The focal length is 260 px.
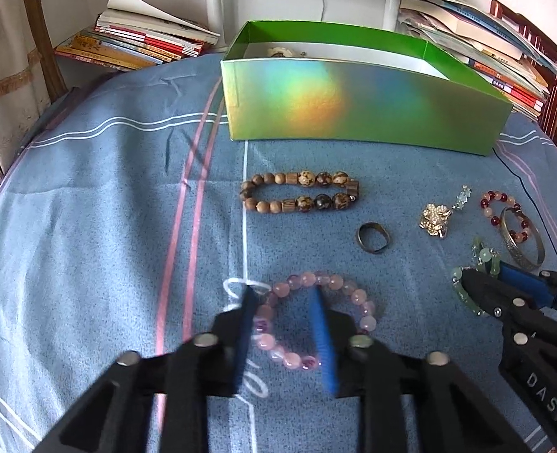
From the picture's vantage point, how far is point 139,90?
0.295m

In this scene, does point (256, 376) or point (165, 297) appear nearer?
point (256, 376)

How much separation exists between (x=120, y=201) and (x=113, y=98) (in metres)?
0.240

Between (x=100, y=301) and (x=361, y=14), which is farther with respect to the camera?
(x=361, y=14)

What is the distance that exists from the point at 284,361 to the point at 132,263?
0.345ft

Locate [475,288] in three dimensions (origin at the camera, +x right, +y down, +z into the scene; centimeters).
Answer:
(11.0, 3.4, 10.9)

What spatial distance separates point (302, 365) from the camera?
0.108m

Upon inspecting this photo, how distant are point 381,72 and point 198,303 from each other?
0.193 m

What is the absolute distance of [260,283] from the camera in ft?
0.440

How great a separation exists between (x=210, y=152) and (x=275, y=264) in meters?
0.114

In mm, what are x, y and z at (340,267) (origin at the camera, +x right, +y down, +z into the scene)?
(34, 23, 140)

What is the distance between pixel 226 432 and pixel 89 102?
1.539 feet

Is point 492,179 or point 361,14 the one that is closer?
point 492,179

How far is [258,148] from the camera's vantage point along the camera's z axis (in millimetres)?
201

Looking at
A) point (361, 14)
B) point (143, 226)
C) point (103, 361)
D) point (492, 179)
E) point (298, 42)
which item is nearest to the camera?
point (103, 361)

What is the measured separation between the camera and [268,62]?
0.488 ft

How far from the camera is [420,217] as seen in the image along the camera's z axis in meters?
0.159

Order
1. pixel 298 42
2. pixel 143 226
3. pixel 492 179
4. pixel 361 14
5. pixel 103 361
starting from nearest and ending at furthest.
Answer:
1. pixel 103 361
2. pixel 143 226
3. pixel 492 179
4. pixel 298 42
5. pixel 361 14

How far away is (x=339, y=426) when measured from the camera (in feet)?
0.292

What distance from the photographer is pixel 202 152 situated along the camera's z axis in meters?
0.199

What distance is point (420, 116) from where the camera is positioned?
7.02 inches

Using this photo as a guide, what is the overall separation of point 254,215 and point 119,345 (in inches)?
4.51

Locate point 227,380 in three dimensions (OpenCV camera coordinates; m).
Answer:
(-0.015, 0.045, 0.064)
